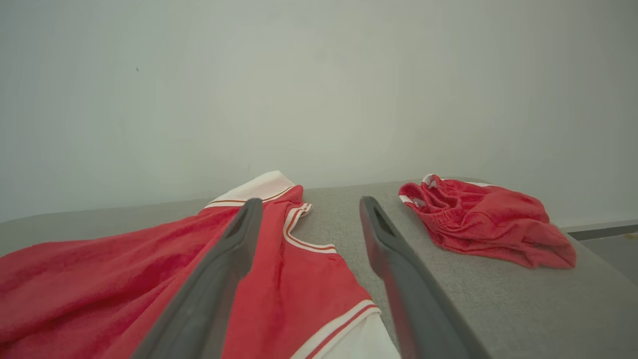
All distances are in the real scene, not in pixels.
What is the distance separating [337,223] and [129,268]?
25.0 cm

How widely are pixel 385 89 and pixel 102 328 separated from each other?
579 millimetres

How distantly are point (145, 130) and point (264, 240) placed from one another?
490 mm

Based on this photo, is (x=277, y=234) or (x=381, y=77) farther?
(x=381, y=77)

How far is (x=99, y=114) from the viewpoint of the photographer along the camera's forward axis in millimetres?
540

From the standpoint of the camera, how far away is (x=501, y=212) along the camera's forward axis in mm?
275

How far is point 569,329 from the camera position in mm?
200

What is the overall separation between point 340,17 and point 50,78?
64.8 cm

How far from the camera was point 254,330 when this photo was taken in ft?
0.662

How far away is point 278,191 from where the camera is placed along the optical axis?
0.410m

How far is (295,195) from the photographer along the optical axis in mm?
386

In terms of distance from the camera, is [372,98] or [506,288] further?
[372,98]

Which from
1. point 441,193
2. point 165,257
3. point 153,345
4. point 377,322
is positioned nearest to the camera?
point 153,345

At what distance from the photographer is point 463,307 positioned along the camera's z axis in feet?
0.732

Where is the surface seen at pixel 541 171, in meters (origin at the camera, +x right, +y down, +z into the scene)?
(0.567, -0.065, 0.606)

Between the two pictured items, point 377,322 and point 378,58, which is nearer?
point 377,322

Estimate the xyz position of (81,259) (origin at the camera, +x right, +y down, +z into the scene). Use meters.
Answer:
(-0.269, 0.071, 0.263)

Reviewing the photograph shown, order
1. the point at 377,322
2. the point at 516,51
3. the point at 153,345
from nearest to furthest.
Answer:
the point at 153,345
the point at 377,322
the point at 516,51

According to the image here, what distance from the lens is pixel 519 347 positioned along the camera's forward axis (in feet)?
0.626

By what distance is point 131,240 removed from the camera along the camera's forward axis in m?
0.307

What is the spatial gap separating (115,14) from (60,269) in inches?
19.94

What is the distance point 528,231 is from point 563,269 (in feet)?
0.186

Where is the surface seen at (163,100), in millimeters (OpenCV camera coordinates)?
(-347, -214, 529)
